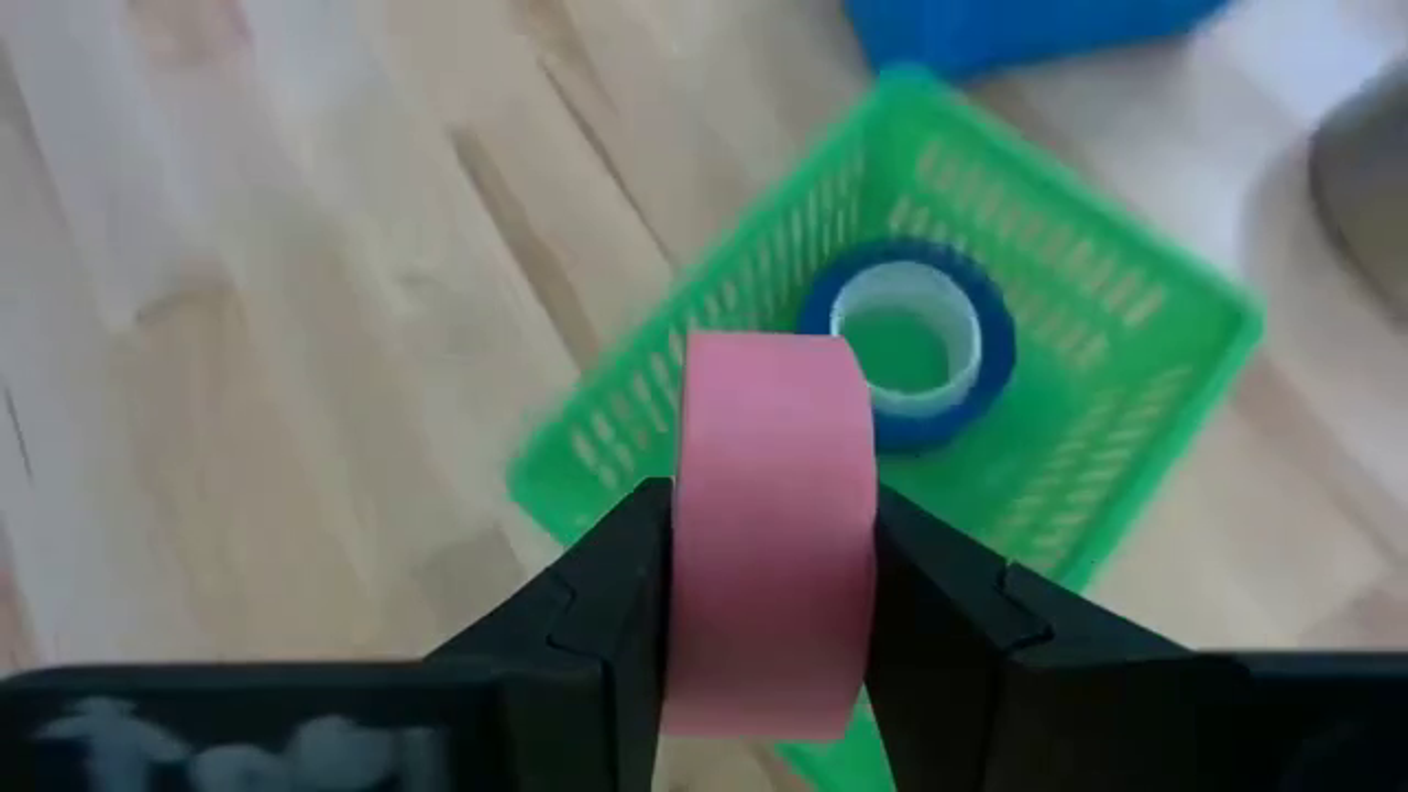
Work out whether the green basket located at 1136,326 or the pink tape roll located at 775,487 is the more distant one.
Answer:
green basket
I'd like to know the width of the pink tape roll located at 775,487. Answer in inches. Digits only.
Answer:
1
how far is the pink tape roll located at 775,487 from the green basket located at 1136,326 in real life
Answer in inches. Digits only.
Answer:
6
